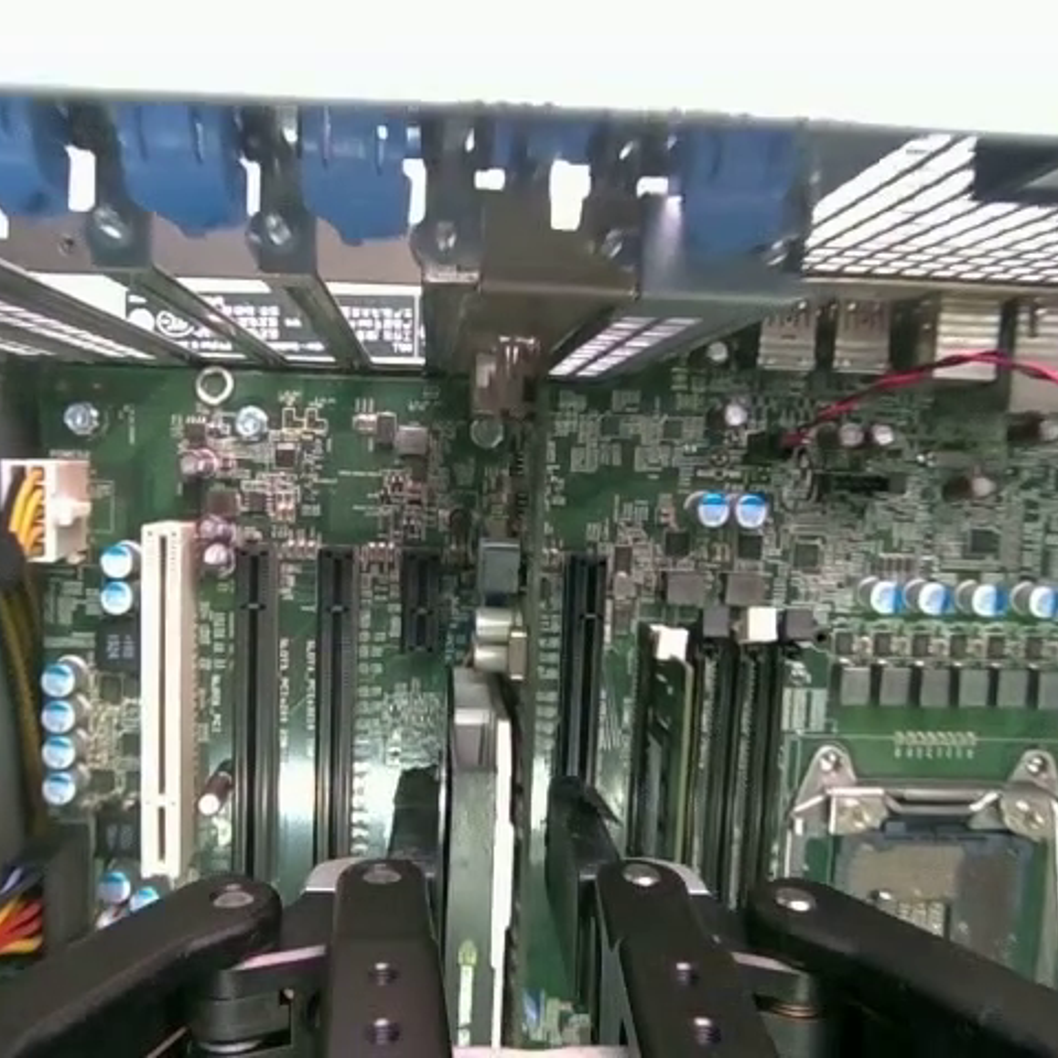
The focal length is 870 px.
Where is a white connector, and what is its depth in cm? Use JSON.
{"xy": [170, 541], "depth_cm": 20.5}
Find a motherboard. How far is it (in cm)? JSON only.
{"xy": [812, 638], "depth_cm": 20.6}
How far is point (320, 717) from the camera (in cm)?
22.0
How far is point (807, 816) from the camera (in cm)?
22.6
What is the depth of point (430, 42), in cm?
6.3
